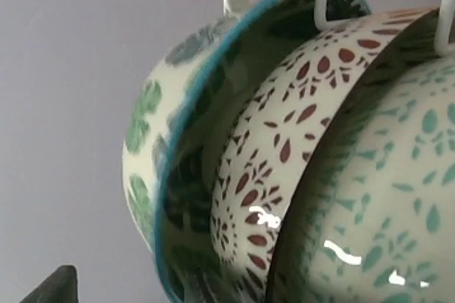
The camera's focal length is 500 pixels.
### In this wrist-cam shot, is the leaf-patterned bowl seen at (289,112) on the left or the right side of the fingers?
right

### Estimate how far from the lens the leaf-patterned bowl seen at (289,112) is. Give it in inches. Roughly is fine. Digits only.
5

